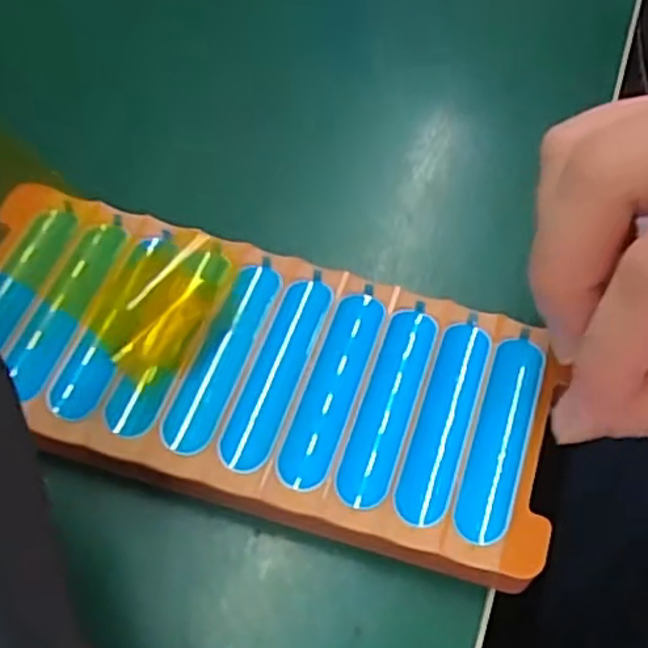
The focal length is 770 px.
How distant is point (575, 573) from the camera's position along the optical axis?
0.337 meters

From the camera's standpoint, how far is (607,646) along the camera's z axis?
32.0 cm

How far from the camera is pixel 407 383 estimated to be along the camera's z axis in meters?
0.211

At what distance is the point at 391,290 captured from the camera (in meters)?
0.226

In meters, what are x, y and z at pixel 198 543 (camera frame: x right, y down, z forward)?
(-0.033, 0.061, 0.209)

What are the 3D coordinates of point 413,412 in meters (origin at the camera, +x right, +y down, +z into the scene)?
(0.025, 0.025, 0.208)

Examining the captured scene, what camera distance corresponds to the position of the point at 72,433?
20.4cm

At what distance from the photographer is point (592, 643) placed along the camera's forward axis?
32.3cm

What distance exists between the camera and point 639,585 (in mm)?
327

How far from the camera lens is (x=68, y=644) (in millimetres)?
142

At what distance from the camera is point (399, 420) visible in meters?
0.206

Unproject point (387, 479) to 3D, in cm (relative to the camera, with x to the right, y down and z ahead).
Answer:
(1.7, 4.1, 19.6)
